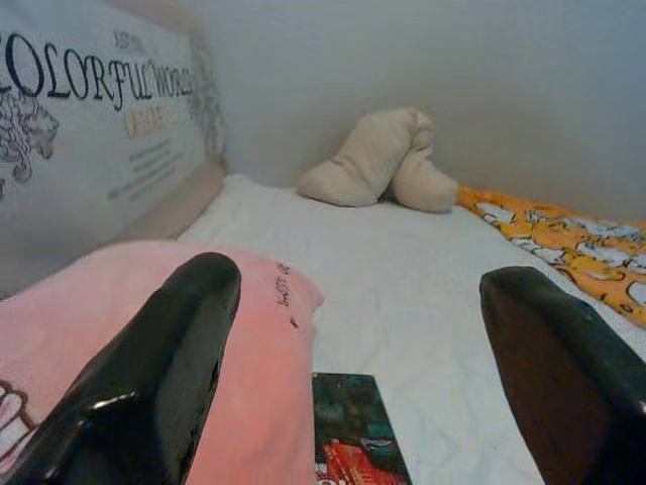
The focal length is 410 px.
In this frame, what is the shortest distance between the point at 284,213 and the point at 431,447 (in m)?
0.700

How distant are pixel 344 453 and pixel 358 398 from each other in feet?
0.238

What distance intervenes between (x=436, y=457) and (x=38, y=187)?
1.527 feet

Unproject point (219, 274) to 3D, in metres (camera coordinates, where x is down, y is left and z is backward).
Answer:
(0.007, 0.024, -0.094)

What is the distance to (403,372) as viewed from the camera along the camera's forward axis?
1.582 feet

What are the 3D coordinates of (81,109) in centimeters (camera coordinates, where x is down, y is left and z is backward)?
(-16.5, 29.7, -49.7)

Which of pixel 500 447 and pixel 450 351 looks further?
pixel 450 351

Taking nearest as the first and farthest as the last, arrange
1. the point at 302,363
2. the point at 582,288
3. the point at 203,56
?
the point at 302,363 < the point at 582,288 < the point at 203,56

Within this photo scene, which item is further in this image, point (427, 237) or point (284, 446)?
point (427, 237)

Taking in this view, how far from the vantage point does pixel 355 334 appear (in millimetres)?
545

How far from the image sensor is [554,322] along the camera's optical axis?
74mm

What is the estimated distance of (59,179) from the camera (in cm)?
44.7

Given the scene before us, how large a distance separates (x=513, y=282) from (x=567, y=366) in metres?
0.026

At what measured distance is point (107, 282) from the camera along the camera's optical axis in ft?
1.086

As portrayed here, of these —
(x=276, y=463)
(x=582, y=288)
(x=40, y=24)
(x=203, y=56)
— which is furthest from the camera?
(x=203, y=56)

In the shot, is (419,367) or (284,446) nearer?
(284,446)

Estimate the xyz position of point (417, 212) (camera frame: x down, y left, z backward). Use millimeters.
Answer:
(-90, -255, -1155)

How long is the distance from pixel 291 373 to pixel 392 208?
0.912 m

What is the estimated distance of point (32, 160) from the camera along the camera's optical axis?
40.5 centimetres

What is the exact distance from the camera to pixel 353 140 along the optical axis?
47.43 inches

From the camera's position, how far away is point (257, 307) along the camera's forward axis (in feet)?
1.105

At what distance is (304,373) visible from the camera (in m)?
0.305

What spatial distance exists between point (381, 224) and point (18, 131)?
0.753 meters
